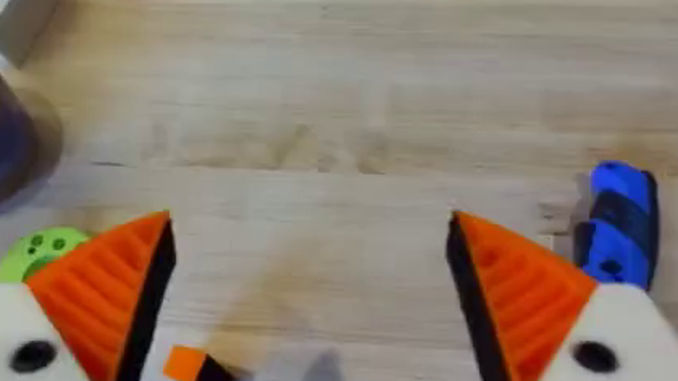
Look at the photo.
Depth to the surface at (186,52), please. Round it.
The surface at (186,52) sits about 55 cm away.
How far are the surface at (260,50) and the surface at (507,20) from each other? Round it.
Roughly 23 cm in a straight line.
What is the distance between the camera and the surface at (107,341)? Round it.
It's roughly 12 cm from the lens.
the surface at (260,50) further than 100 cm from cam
no
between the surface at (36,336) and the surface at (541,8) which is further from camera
That's the surface at (541,8).
